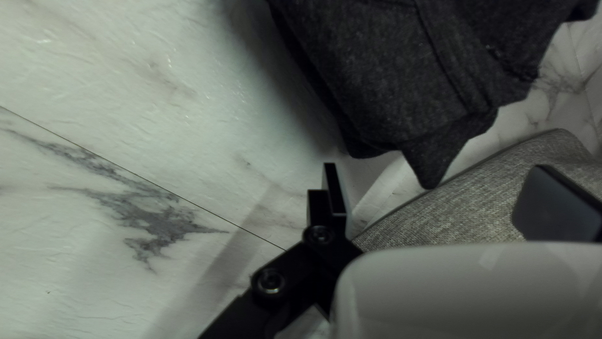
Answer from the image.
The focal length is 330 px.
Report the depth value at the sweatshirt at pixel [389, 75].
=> 5.9 in
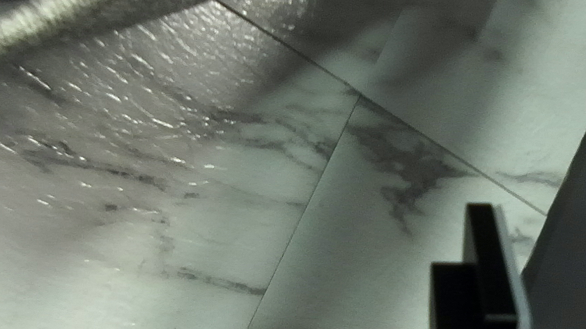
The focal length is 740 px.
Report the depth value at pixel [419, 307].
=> 15.4 in
